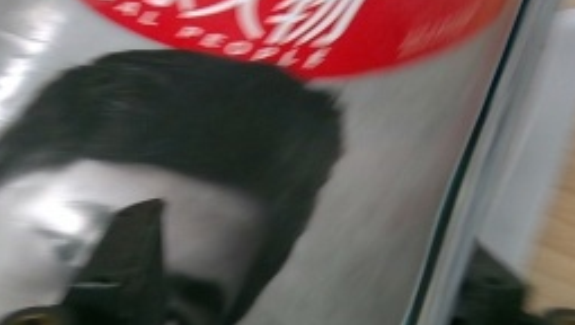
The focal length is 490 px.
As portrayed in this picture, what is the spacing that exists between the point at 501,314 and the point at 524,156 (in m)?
0.095

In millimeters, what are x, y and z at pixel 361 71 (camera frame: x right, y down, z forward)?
(22, -27, 153)

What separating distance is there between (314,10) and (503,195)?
83mm

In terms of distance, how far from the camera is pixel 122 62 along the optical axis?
0.164 m

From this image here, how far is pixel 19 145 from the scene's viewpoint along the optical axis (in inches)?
5.60

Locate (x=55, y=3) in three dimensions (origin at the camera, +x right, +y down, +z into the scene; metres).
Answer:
(-0.084, -0.058, 0.174)

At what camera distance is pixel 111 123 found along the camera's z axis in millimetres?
145

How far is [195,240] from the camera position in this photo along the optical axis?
0.371ft

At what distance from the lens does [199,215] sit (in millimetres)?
118

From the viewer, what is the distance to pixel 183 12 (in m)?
0.172

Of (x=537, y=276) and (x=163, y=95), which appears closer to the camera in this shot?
(x=537, y=276)

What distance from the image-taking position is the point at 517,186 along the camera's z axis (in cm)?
14.7

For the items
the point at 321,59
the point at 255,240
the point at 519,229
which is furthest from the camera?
the point at 321,59

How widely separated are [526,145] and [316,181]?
70mm

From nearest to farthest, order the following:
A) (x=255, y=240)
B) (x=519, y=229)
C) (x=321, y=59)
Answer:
1. (x=255, y=240)
2. (x=519, y=229)
3. (x=321, y=59)

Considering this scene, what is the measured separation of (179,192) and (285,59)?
62 mm

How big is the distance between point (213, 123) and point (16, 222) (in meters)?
0.060

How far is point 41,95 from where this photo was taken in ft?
0.516

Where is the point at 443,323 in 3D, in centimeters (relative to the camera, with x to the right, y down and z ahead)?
(2.3, 2.4, 7.4)

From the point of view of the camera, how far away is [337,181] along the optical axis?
0.126 m

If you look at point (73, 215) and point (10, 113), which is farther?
point (10, 113)

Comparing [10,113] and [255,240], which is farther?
[10,113]
